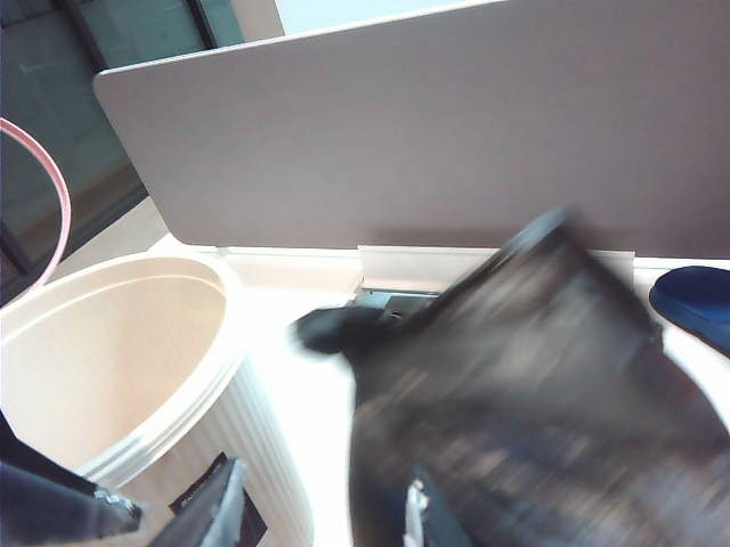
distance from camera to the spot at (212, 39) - 3.95 m
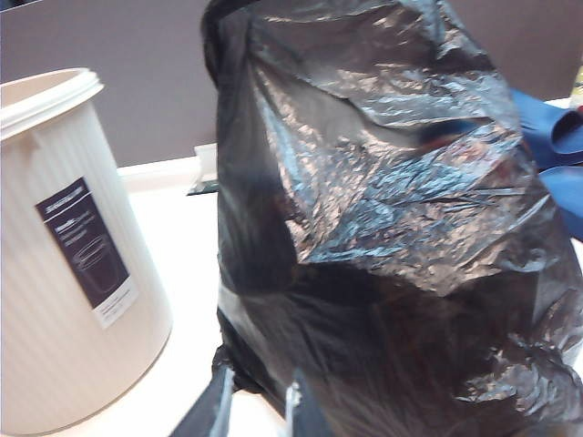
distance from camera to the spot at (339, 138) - 0.27 m
